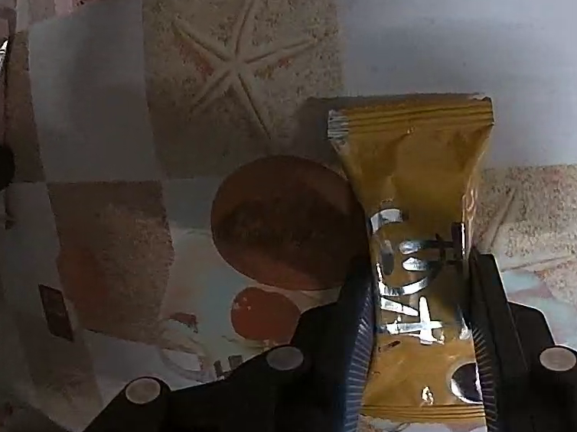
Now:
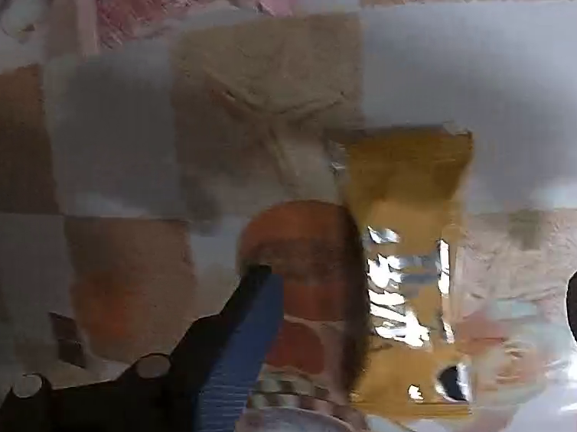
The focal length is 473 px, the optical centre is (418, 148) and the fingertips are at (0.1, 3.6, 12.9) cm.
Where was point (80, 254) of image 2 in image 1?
[63, 222]
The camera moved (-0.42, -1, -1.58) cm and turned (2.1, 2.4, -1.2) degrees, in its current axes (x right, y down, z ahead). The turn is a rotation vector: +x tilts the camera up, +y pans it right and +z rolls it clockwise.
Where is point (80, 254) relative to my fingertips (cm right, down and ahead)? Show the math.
Same point in image 1: (63, 222)
Lens distortion: too large to triangulate
Estimated depth ≈ 14.1 cm
Right of the camera ≈ -12.7 cm
Down from the camera ≈ 4.0 cm
Offset = (right, down, depth) - fingertips = (-12.7, 4.0, 14.1) - (0.1, 3.6, 12.9) = (-12.8, 0.4, 1.2) cm
Between the fingers? no
